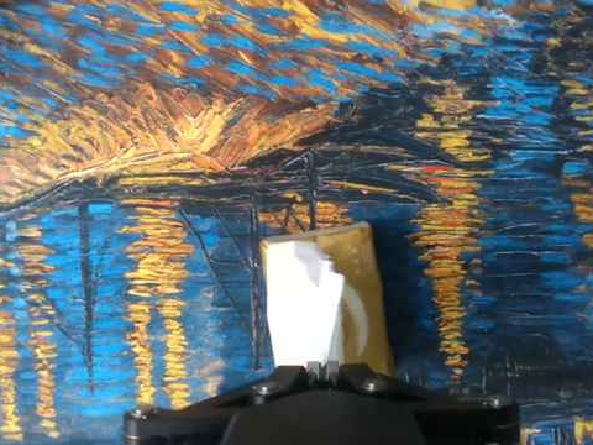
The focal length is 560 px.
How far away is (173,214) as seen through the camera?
0.478 meters

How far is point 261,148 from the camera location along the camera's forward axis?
47.2 cm

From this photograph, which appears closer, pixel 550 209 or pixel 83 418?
pixel 550 209

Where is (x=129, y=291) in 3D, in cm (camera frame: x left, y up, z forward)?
(14.1, -5.8, 48.3)

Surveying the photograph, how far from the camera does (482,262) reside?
0.464 m

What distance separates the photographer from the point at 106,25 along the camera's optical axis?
18.76 inches

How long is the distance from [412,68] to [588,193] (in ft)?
0.598

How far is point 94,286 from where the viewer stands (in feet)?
1.591

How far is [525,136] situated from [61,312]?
0.418 m

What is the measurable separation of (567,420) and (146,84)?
0.455 meters

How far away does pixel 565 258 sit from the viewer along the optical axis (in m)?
0.460

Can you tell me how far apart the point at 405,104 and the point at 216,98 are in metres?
0.159

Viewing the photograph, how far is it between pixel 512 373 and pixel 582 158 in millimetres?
191

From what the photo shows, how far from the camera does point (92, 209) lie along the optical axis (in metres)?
0.483

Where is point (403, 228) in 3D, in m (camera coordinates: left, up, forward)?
(-0.090, -0.005, 0.467)

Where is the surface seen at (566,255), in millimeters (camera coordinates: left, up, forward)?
(-228, -28, 460)

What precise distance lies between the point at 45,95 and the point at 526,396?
478 mm

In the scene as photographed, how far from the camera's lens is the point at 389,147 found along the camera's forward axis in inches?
18.34

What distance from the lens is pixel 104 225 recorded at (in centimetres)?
48.3

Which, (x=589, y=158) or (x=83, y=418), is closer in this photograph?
(x=589, y=158)
